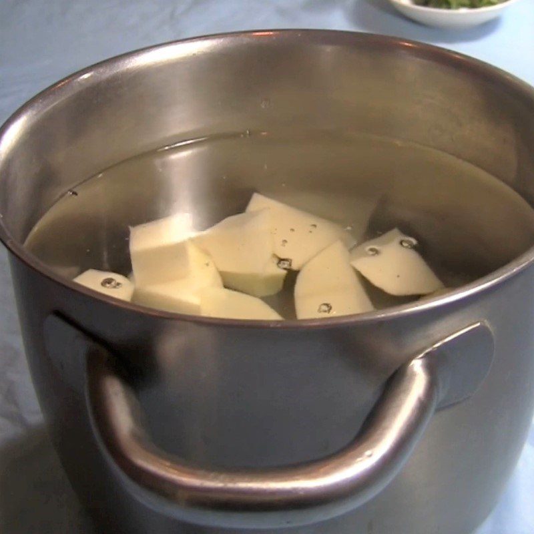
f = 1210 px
Which one is more in the foreground, the peeled potato piece at pixel (298, 230) or the pot's left handle at pixel (280, 482)?
pot's left handle
How far away from the viewer does the spot at (120, 87) sit? Measure in cm. Digits only.
48.7
What's the depth of the spot at (482, 81) in this frame? Measure in cm. Digits only.
47.5
Say the depth of the spot at (434, 160). Measure in cm. Digits only.
52.0
what depth is the spot at (251, 264) at
Measure in cm. Digits only.
47.3
Please estimate how far the peeled potato piece at pixel (298, 230) lies from the spot at (434, 160). Measure in cm. Digits only.
6.8
